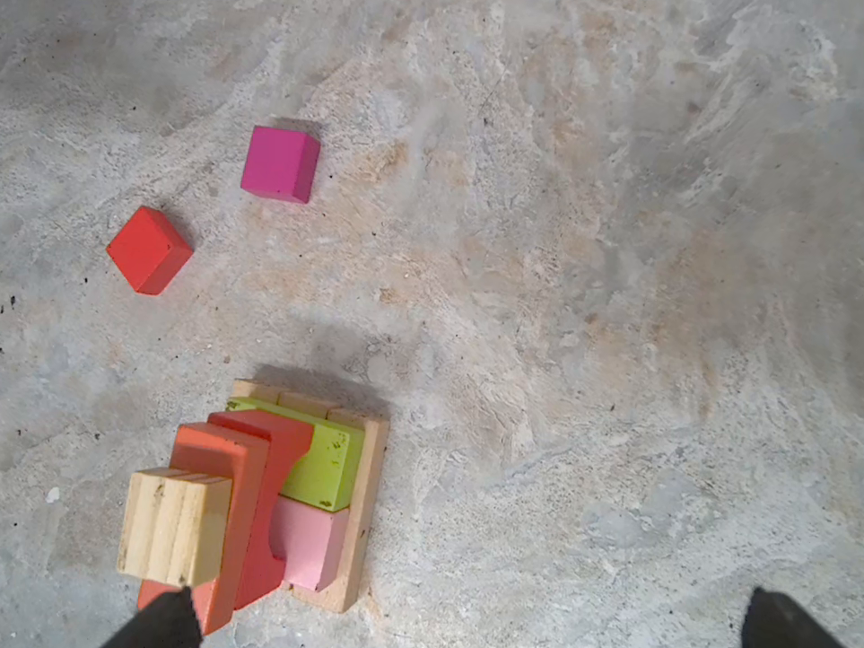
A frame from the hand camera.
> To make the red cube seen at (147, 250)'s bounding box enclose the magenta cube seen at (284, 153) as well, do you extend it on the right or left side?
right
> To widen the gap between the red cube seen at (147, 250) and the magenta cube seen at (284, 153), which way in the picture should the red cube seen at (147, 250) be slid, right or left?
left
